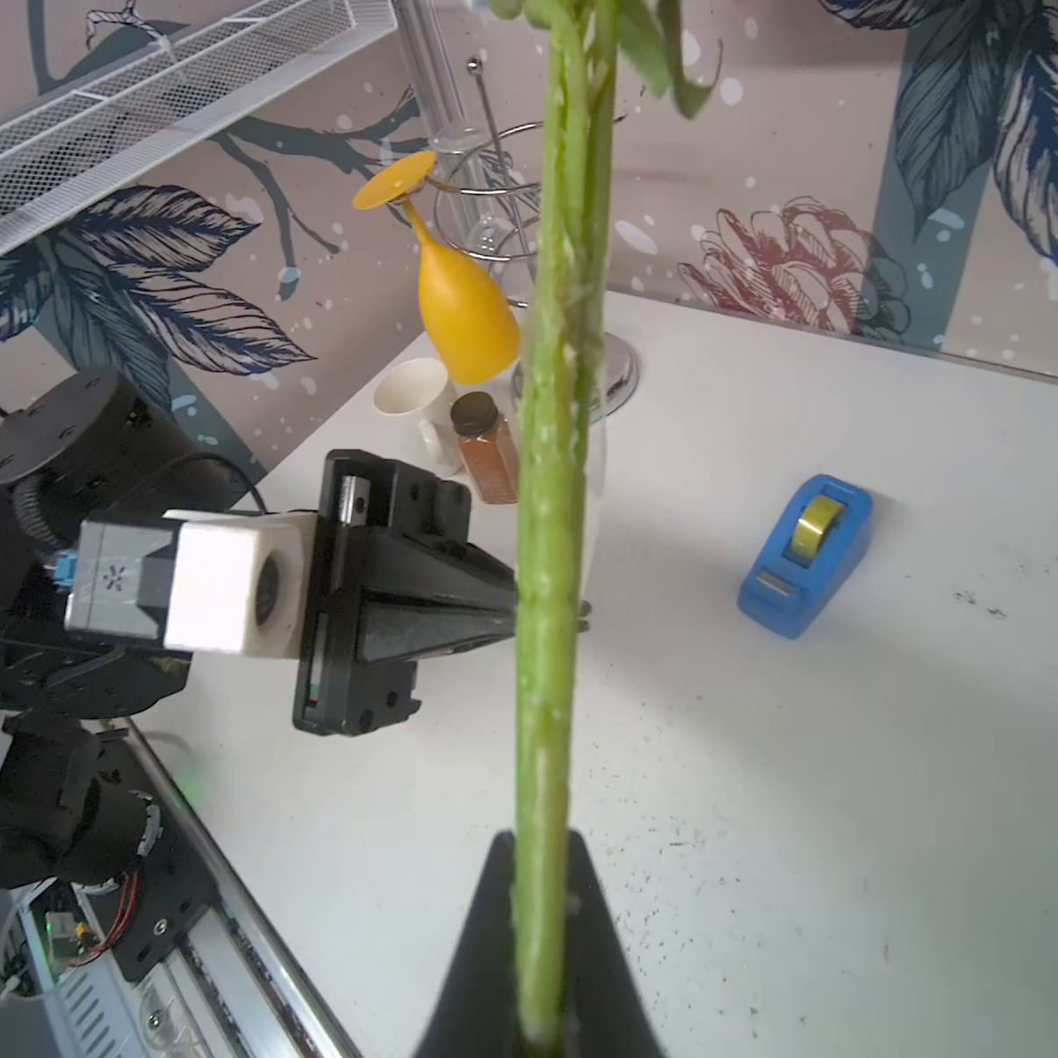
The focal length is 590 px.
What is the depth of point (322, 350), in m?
0.814
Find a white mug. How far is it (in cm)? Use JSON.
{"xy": [427, 438], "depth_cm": 57.4}
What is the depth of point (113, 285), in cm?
61.4
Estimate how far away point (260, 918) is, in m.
0.430
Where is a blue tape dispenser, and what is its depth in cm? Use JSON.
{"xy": [815, 548], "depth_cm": 44.1}
